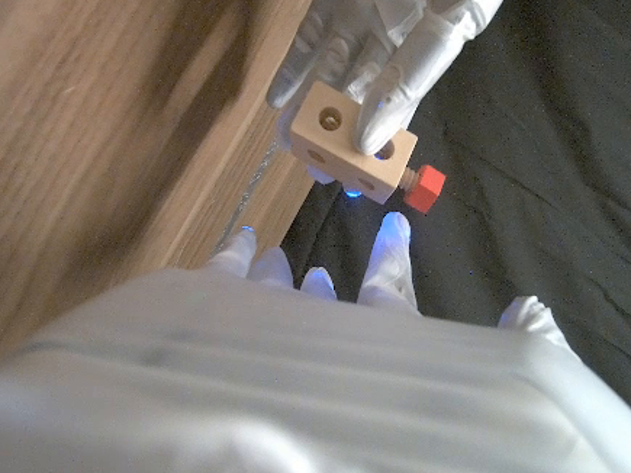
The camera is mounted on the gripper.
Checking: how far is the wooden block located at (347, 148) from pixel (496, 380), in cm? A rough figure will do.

13

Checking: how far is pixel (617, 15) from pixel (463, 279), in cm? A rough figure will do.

63

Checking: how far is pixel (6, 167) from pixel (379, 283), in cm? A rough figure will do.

17

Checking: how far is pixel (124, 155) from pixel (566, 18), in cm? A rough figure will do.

87

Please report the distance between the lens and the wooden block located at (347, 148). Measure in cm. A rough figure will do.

17

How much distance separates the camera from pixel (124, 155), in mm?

209

